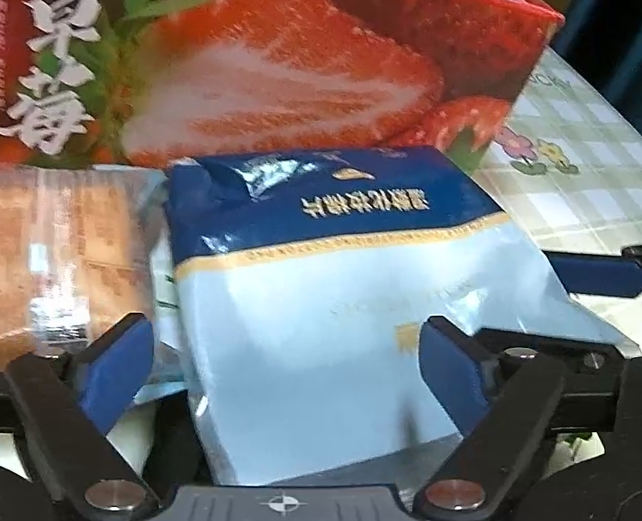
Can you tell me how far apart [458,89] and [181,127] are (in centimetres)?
13.8

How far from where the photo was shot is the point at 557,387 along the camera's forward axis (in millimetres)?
89

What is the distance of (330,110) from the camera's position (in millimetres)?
261

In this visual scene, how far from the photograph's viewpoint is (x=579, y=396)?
0.294 feet

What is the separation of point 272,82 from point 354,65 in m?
0.04

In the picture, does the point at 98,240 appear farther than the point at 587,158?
No

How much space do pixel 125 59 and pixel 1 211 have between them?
7.5cm

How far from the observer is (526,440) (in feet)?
0.24

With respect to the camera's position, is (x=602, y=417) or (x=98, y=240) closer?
(x=602, y=417)

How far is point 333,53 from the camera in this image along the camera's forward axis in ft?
0.78

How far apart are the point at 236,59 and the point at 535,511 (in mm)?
205

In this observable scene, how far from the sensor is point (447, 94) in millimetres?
279

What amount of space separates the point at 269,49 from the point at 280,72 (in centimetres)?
1.4

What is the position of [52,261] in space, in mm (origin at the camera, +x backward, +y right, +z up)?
(-177, -87, -2)

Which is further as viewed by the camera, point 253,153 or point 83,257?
point 253,153

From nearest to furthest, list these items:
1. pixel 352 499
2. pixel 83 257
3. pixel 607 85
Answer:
pixel 352 499 → pixel 83 257 → pixel 607 85

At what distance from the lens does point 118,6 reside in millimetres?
186

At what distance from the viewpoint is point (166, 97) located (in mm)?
226

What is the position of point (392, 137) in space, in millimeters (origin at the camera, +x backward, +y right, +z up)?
(-291, 36, 61)

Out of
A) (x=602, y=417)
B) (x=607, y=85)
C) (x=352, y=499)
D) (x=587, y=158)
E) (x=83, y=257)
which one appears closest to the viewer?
(x=352, y=499)

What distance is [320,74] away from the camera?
0.795ft

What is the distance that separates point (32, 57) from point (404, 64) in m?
0.16

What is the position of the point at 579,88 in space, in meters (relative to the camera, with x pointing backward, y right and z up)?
(-0.549, 0.272, 0.171)
